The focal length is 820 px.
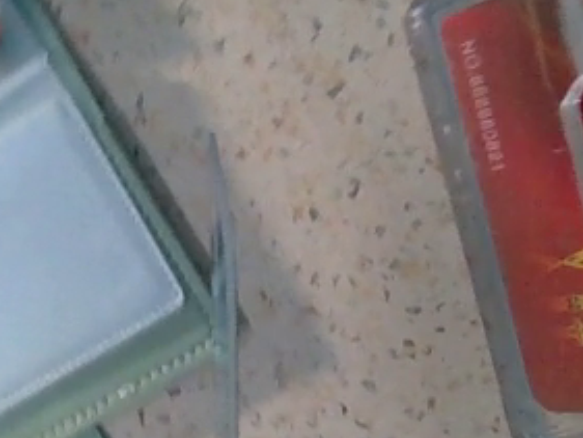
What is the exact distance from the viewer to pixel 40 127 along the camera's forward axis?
0.177 meters

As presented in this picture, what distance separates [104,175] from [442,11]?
0.262 feet

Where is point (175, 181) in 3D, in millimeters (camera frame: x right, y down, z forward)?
(-27, -8, 186)

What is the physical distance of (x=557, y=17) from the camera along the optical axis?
0.517 feet

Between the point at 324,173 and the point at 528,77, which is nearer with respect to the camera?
the point at 528,77

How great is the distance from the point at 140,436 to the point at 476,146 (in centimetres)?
10.2

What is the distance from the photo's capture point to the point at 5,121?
0.578ft

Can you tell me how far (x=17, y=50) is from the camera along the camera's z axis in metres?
0.175

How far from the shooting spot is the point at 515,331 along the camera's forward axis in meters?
0.183

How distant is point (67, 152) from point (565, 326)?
4.43 inches

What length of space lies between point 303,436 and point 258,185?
0.060m

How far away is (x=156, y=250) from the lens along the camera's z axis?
18.0cm

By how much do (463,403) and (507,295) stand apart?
1.08 inches

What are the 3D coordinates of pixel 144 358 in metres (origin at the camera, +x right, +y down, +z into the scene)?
(-0.034, 0.032, 0.183)

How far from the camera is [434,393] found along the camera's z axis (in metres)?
0.191

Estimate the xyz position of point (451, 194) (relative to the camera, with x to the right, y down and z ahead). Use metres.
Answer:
(0.035, -0.005, 0.186)

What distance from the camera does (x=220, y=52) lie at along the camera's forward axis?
0.183 m

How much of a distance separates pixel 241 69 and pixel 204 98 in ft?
0.034

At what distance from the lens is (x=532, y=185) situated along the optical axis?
0.170m
